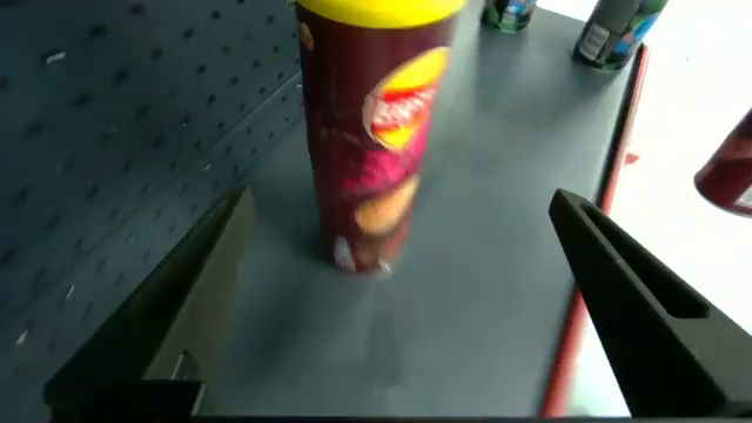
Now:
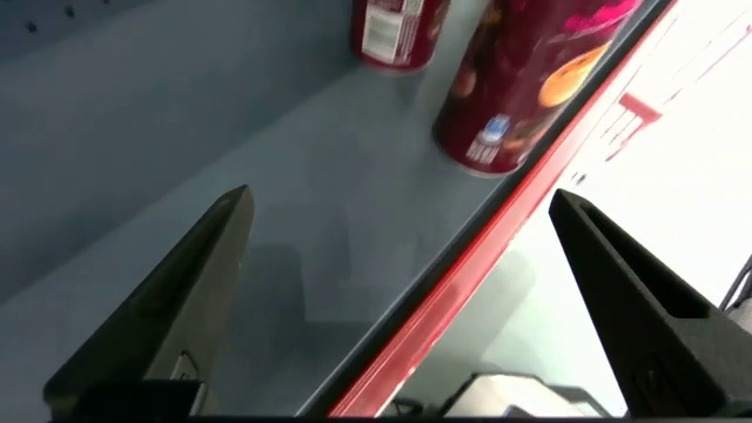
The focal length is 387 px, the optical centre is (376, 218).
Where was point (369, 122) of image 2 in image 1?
[435, 298]
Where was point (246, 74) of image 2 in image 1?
[312, 276]
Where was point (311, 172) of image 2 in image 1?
[403, 367]
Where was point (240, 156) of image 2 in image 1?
[336, 369]
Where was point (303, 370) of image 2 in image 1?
out of view
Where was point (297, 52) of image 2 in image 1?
hidden
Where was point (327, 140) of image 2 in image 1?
[405, 328]
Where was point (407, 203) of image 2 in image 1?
[496, 378]
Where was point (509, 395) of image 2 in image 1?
out of view
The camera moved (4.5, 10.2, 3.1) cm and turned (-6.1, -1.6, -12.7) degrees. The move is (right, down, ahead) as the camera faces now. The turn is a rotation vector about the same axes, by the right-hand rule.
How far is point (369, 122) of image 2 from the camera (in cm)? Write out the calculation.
Same point in image 1: (435, 298)
Lens distortion: small
With the camera's turn undone = (435, 298) rotated by (6.1, 1.6, 12.7) degrees = (431, 268)
Disparity in y = 268 - 122 = 146 px
Pixels from centre = 268 - 218 = 50 px
Depth = (focal length * move down - pixels from centre * move ahead) / disparity = (387 * 10.2 - 50 * 3.1) / 146 = (3947.4 - 155) / 146 = 3792.4 / 146 = 26.0 cm
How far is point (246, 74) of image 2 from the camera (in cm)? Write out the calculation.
Same point in image 1: (312, 276)
Lens distortion: small
With the camera's turn undone = (312, 276) rotated by (6.1, 1.6, 12.7) degrees = (317, 220)
Disparity in y = 220 - 74 = 146 px
Pixels from centre = 220 - 218 = 2 px
Depth = (focal length * move down - pixels from centre * move ahead) / disparity = (387 * 10.2 - 2 * 3.1) / 146 = (3947.4 - 6.2) / 146 = 3941.2 / 146 = 27.0 cm
